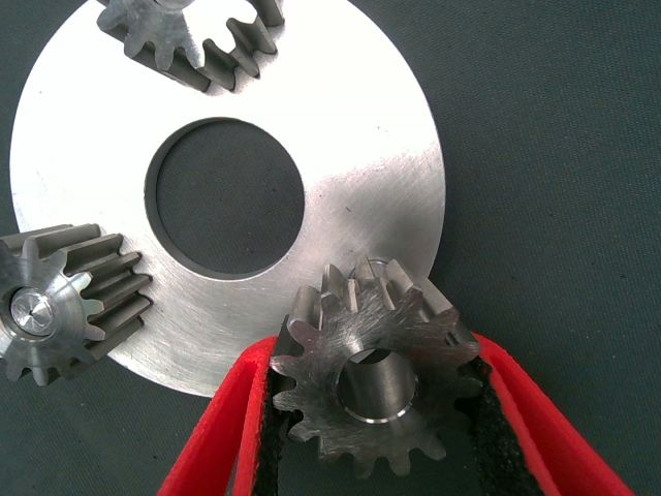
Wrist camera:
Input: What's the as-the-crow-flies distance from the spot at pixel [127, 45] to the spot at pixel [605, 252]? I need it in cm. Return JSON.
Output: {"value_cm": 15.0}
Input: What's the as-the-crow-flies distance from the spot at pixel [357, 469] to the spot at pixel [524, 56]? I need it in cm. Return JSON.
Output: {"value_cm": 12.2}
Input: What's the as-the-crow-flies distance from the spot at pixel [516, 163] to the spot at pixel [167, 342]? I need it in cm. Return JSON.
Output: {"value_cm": 12.8}
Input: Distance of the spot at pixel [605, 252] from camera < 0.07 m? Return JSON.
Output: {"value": false}
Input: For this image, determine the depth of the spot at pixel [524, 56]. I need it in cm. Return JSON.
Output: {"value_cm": 11.8}
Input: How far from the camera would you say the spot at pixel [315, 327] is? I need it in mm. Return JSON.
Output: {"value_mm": 73}
